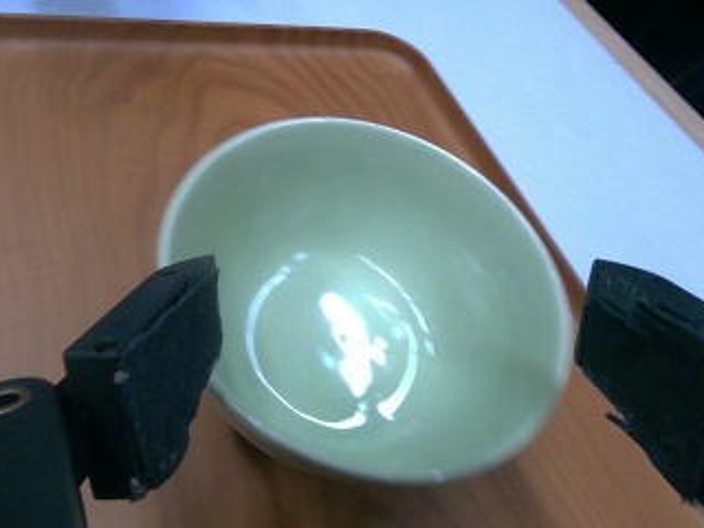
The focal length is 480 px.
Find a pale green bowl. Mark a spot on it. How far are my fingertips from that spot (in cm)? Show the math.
Where the fingertips would meet: pixel (389, 291), depth ≈ 11.2 cm
Pale green bowl: pixel (388, 377), depth ≈ 17.7 cm
Ahead = object depth − fingertip depth = 17.7 − 11.2 = 6.5 cm
Right of the fingertips ≈ 0.5 cm
Down from the fingertips ≈ 3.6 cm
Total distance = √(ahead² + right² + down²) = √(6.5² + 0.5² + 3.6²) = 7.4 cm
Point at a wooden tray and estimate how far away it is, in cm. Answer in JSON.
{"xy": [75, 108], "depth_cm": 22.4}
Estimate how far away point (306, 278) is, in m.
0.186
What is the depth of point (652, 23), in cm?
123.9
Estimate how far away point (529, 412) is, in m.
0.136
